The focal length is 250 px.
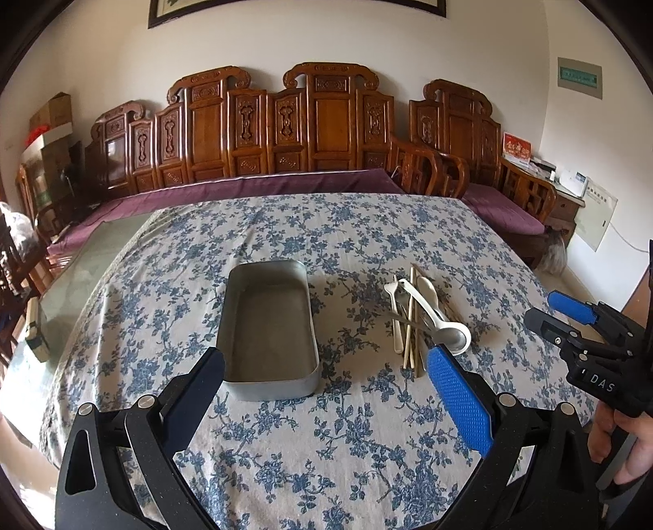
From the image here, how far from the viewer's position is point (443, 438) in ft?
0.764

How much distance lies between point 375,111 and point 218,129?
2.882ft

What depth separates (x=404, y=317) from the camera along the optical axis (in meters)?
0.373

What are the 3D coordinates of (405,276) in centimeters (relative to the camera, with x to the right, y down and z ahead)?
(15.0, -0.2, 45.8)

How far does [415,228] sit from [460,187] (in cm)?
45.1

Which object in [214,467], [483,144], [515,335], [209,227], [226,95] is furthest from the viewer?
[483,144]

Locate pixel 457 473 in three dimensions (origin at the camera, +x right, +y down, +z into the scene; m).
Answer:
(0.153, 0.228, 0.195)

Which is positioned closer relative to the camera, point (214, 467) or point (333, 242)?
point (214, 467)

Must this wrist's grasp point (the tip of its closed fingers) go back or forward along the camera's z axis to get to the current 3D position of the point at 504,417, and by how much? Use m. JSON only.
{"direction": "back", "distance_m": 0.075}

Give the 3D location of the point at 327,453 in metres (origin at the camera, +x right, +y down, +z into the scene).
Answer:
(0.001, 0.195, 0.228)

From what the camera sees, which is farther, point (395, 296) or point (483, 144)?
point (483, 144)

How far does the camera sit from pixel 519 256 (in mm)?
983

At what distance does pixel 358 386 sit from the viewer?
0.967 ft

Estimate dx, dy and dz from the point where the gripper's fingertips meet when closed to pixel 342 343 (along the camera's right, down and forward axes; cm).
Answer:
(2.3, 5.8, 21.6)

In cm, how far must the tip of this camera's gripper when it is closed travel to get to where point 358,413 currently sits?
19.1

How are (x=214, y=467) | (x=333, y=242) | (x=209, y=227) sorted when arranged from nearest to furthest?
(x=214, y=467) → (x=333, y=242) → (x=209, y=227)

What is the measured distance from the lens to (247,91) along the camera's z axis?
103.7 centimetres

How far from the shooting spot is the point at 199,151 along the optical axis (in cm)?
116.5

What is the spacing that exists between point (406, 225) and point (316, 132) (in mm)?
908

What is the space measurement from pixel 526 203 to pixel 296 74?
150.1 centimetres

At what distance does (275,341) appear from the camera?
1.134ft

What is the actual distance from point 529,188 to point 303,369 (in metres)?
1.564

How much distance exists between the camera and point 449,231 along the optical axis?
1.975ft

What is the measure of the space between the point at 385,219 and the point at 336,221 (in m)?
0.132

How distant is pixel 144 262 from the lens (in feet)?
1.575

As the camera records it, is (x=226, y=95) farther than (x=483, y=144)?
No

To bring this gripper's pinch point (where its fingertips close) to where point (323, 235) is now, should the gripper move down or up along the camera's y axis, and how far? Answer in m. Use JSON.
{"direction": "up", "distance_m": 0.130}
